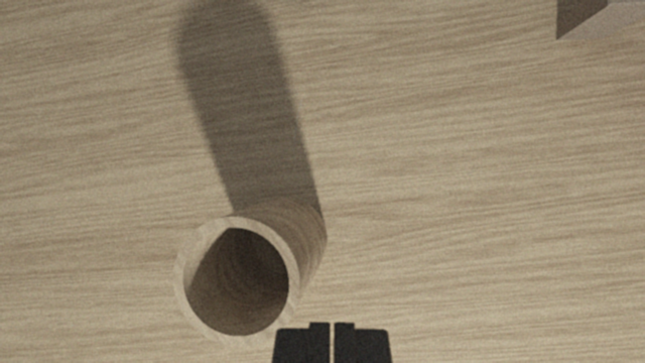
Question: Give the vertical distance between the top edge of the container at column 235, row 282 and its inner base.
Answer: About 8.3 cm

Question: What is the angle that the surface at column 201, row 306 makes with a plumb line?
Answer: About 0 degrees

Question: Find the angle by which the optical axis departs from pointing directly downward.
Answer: About 9 degrees

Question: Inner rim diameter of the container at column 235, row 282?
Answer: About 4.1 cm

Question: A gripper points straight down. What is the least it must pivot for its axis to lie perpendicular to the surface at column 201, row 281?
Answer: About 90 degrees

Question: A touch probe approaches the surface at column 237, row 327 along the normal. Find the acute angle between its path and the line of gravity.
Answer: About 90 degrees

